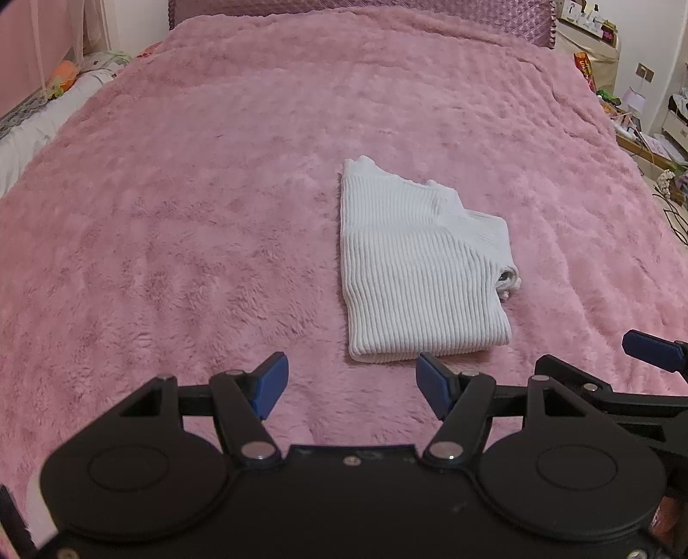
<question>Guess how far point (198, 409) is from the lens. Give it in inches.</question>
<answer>3.3 in.</answer>
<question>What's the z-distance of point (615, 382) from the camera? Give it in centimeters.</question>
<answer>28.0 cm.</answer>
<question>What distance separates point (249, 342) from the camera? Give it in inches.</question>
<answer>12.0 in.</answer>
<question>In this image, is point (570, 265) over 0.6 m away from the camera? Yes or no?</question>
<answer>No.</answer>
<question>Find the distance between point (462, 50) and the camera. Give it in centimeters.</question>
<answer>100.1 cm.</answer>
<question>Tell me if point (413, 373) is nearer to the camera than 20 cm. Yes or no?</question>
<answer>No.</answer>
